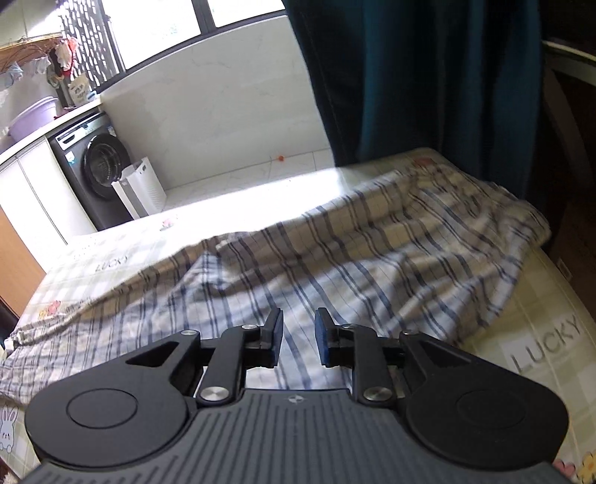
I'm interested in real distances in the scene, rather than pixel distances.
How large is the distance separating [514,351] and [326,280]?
0.198 metres

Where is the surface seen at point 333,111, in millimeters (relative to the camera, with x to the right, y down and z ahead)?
(71, -227, 446)

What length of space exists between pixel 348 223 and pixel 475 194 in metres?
0.172

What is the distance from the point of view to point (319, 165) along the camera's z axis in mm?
1748

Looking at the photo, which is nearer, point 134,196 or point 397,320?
point 397,320

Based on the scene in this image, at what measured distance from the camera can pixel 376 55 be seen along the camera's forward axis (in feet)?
1.074

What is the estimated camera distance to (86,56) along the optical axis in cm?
142.5

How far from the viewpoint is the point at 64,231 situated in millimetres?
1282

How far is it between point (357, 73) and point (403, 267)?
0.324 m

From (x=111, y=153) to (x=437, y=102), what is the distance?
81.26 inches

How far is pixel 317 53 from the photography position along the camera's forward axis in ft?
1.210

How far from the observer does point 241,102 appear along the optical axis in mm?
1704

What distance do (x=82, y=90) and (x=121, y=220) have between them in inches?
44.12

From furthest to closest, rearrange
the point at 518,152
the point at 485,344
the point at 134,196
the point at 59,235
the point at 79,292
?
the point at 134,196, the point at 59,235, the point at 79,292, the point at 518,152, the point at 485,344

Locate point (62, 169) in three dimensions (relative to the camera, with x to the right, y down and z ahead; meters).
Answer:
(-1.402, -0.469, 1.287)

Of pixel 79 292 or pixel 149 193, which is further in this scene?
pixel 149 193

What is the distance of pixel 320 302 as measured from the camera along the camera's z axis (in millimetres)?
271

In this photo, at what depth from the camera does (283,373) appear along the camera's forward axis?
0.726 feet

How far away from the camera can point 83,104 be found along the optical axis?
1.525m

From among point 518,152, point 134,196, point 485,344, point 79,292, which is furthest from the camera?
point 134,196

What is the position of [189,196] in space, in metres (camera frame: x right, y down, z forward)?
(-0.701, -0.344, 1.876)

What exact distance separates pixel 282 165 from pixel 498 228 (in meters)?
1.721

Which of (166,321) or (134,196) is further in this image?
(134,196)
